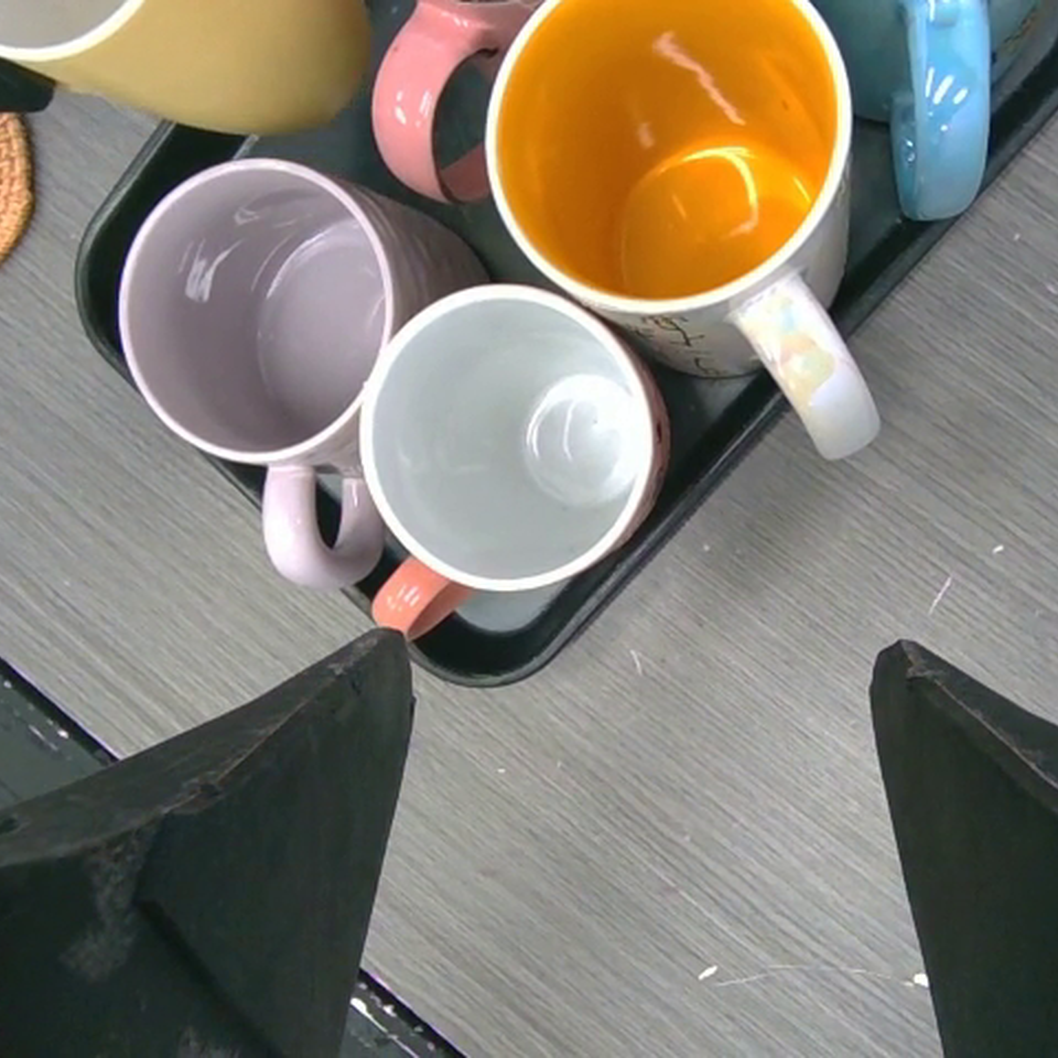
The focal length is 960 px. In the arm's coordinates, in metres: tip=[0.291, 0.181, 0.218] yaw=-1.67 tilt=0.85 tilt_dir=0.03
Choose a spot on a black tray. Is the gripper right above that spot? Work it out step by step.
Black tray: pixel (492, 649)
Going straight down, the gripper lands at: (732, 571)
Offset right in the picture ≈ -0.090 m
Offset up in the picture ≈ -0.030 m
Picture right, in the arm's axes = (cos(yaw), sin(yaw)) = (cos(-1.67), sin(-1.67)) = (-0.099, -0.995)
Picture up, in the arm's axes = (-sin(yaw), cos(yaw)) = (0.995, -0.099)
Move = offset right × picture right + offset up × picture up = -0.090 × (-0.099, -0.995) + (-0.030) × (0.995, -0.099) = (-0.021, 0.093) m
Goal = tip + move = (0.291, 0.181) + (-0.021, 0.093) = (0.270, 0.274) m
Length of the move = √((-0.021)² + 0.093²) = 0.095 m
Lined up (within 0.02 m)? 0.095 ≥ 0.02, so no
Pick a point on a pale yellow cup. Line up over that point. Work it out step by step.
Pale yellow cup: pixel (225, 65)
Going straight down, the gripper lands at: (732, 571)
Offset right in the picture ≈ -0.120 m
Offset up in the picture ≈ 0.138 m
Picture right, in the arm's axes = (cos(yaw), sin(yaw)) = (cos(-1.67), sin(-1.67)) = (-0.099, -0.995)
Picture up, in the arm's axes = (-sin(yaw), cos(yaw)) = (0.995, -0.099)
Move = offset right × picture right + offset up × picture up = -0.120 × (-0.099, -0.995) + 0.138 × (0.995, -0.099) = (0.149, 0.106) m
Goal = tip + move = (0.291, 0.181) + (0.149, 0.106) = (0.440, 0.287) m
Length of the move = √(0.149² + 0.106²) = 0.183 m
Lined up already (within 0.02 m)? 0.183 ≥ 0.02, so no
